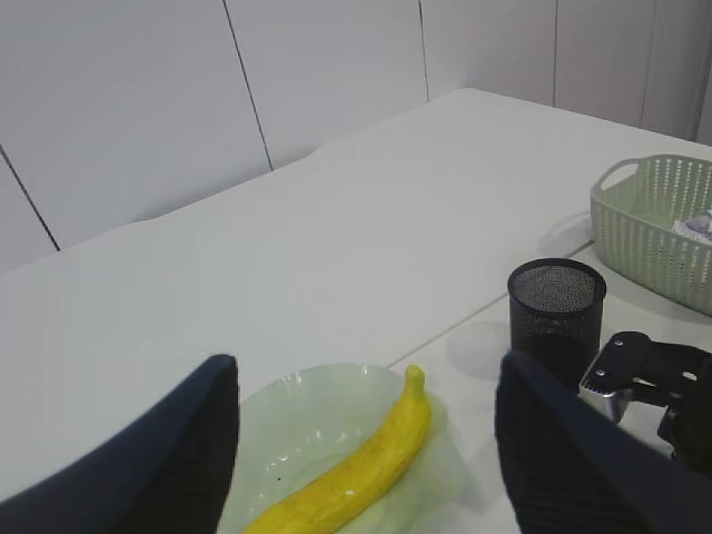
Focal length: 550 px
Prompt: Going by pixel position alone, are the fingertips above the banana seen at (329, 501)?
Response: yes

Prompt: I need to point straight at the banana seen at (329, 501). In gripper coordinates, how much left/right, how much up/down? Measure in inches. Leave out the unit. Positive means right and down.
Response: -1.0, 10.5

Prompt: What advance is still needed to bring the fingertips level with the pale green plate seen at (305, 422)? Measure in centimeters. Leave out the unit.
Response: 31.9

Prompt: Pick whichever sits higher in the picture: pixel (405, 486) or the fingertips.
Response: the fingertips

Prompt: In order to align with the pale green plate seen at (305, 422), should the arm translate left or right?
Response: left

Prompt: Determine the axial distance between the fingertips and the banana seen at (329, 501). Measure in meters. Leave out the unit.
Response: 0.230

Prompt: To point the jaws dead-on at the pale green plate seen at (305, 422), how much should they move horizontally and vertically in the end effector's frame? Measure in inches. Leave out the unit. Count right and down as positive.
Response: -2.1, 10.4

